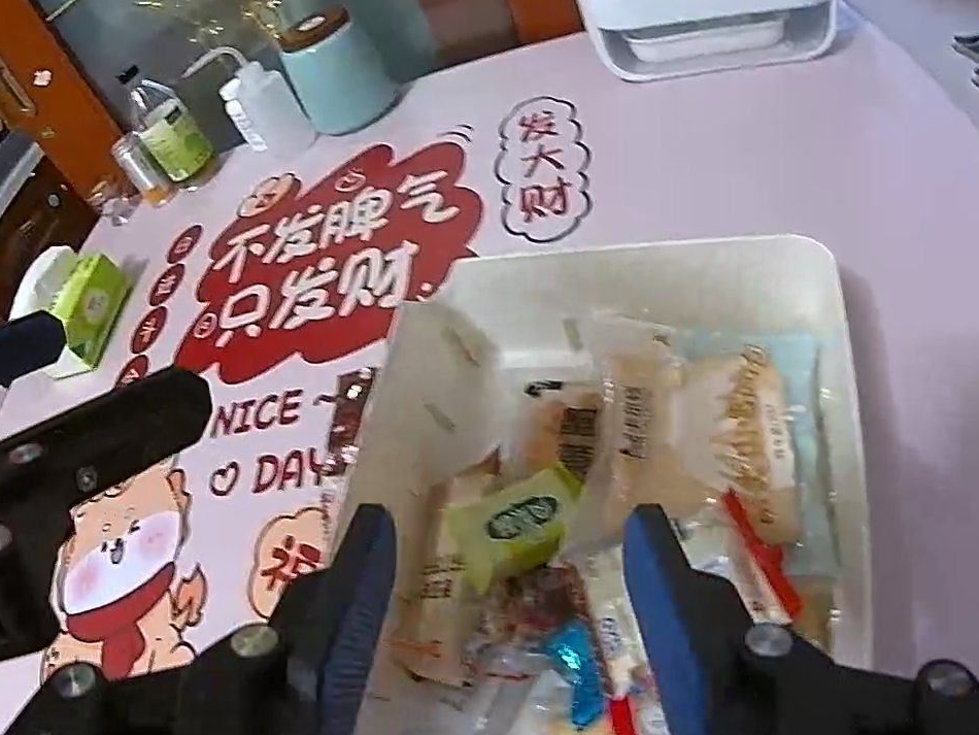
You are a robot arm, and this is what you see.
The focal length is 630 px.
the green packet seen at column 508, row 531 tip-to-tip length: 0.06m
